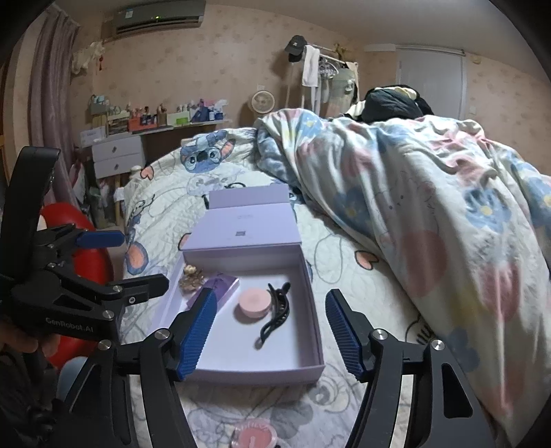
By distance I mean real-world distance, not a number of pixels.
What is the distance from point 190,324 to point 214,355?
219 mm

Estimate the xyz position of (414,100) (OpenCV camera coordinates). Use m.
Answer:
(0.599, -0.567, 0.603)

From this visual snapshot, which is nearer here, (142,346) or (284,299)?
(142,346)

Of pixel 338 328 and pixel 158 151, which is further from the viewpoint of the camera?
pixel 158 151

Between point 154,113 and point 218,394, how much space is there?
1982 mm

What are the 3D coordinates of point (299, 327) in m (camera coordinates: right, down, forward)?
(0.041, 0.135, 0.290)

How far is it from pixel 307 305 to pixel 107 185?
1.631 m

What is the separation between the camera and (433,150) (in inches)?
12.96

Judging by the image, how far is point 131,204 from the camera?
0.588 metres

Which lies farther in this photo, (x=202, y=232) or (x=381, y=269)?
(x=202, y=232)

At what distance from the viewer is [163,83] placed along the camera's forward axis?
131.4 centimetres

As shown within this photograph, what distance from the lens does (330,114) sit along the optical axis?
1.646m

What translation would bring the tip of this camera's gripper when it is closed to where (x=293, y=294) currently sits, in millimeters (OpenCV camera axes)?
(35, 62, 213)

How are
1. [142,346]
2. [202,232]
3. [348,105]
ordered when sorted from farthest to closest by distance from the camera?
[348,105] > [202,232] > [142,346]

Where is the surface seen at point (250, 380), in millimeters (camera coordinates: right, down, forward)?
(-24, 170, 207)

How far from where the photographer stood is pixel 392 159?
15.83 inches

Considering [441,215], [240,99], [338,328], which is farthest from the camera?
[240,99]

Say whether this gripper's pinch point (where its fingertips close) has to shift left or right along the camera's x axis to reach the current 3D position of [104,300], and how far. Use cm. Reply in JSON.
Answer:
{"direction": "left", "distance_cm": 10.2}

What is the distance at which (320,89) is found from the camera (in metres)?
1.559

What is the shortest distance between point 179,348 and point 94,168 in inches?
65.56

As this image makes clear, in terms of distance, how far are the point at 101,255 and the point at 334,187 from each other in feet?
2.943

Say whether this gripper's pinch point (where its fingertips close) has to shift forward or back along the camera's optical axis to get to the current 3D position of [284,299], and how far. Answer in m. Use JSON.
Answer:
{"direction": "forward", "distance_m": 0.184}

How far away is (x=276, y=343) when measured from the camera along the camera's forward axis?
0.891 feet

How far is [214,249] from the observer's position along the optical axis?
36.9cm

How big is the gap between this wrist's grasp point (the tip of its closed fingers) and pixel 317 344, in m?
0.152

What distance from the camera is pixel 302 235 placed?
1.556 feet

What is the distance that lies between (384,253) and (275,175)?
47.9 cm
